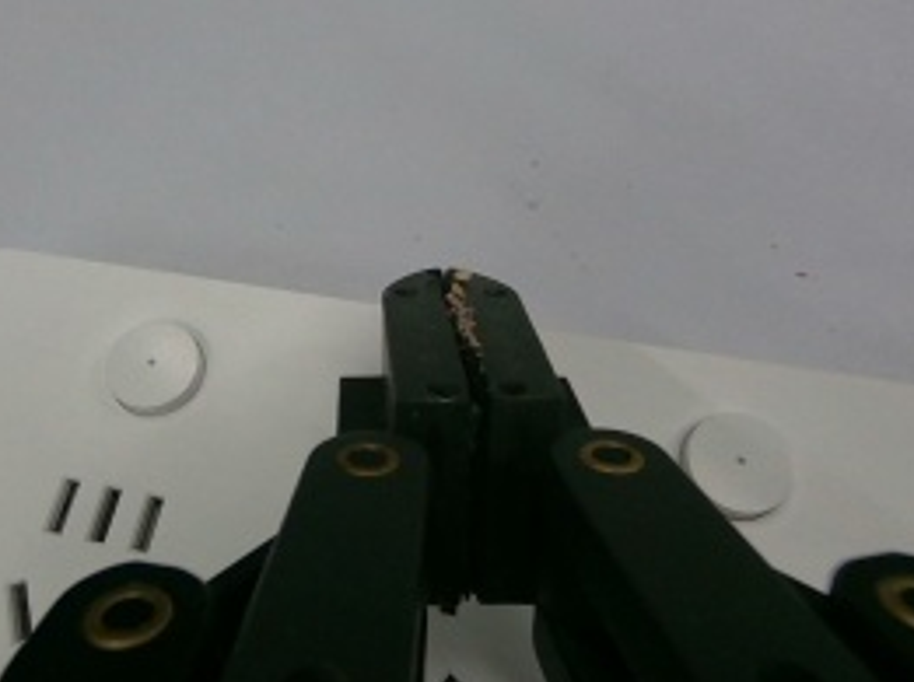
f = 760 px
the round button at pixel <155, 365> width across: 1.4 centimeters
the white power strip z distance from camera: 11.1 centimeters
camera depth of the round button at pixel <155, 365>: 11.3 centimeters
